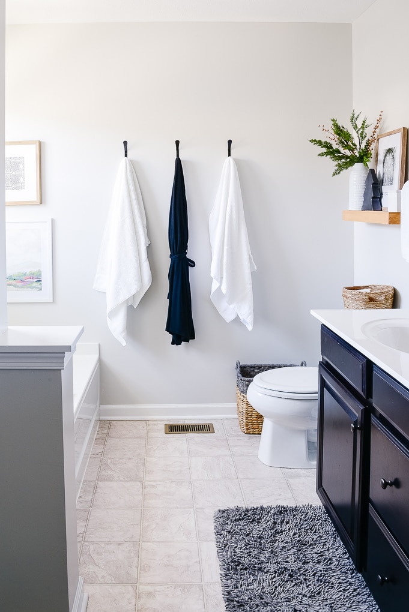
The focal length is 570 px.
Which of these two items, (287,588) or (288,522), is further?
(288,522)

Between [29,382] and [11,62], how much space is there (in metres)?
2.40

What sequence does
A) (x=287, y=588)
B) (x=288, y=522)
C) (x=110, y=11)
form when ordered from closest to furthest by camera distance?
(x=287, y=588) → (x=288, y=522) → (x=110, y=11)

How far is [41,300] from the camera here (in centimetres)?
346

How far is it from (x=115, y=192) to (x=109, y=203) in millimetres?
104

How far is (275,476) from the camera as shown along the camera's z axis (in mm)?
2820

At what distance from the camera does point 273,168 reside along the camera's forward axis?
135 inches

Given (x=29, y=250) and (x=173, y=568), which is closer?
(x=173, y=568)

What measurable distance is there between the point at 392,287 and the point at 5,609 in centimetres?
214

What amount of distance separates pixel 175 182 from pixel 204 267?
0.54 metres

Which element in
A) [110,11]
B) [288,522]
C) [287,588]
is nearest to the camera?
[287,588]

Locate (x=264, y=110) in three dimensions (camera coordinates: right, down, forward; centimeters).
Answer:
(35, -115, 338)

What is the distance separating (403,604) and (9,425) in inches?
45.9

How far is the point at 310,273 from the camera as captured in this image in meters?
3.53

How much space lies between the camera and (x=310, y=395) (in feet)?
8.96

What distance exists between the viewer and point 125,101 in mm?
3338

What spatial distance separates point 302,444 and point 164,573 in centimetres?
108

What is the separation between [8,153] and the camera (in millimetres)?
3350

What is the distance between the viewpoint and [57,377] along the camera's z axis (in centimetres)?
161

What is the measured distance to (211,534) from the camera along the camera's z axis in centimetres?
233

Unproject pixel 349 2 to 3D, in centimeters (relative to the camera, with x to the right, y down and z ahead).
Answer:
(77, -161, 303)

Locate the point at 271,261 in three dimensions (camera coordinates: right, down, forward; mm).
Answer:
(408, -274, 3500)

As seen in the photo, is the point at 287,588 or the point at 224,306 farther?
the point at 224,306
